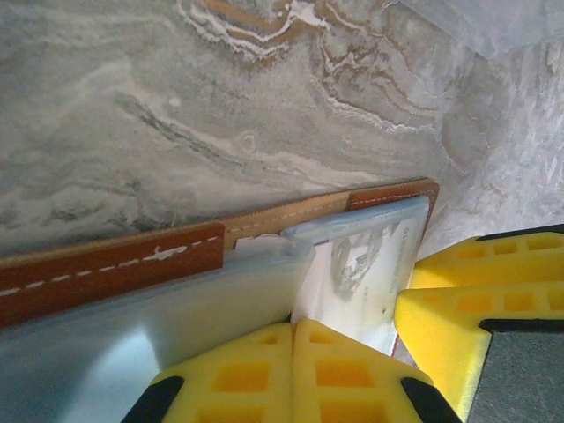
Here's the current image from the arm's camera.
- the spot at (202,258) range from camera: 6.6 cm
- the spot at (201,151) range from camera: 6.2 cm
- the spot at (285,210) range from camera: 8.2 cm
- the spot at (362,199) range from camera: 10.3 cm
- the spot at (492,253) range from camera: 13.1 cm
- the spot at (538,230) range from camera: 13.4 cm
